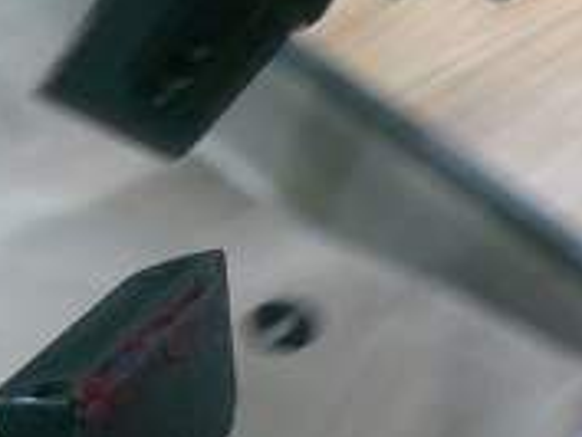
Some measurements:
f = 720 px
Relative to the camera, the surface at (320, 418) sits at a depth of 6 in.
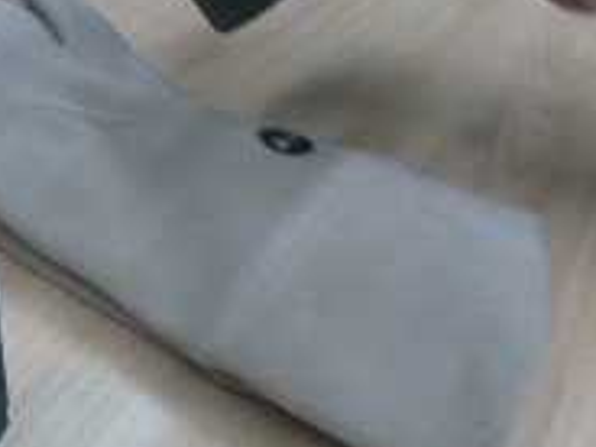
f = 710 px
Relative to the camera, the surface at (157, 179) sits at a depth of 7 in.
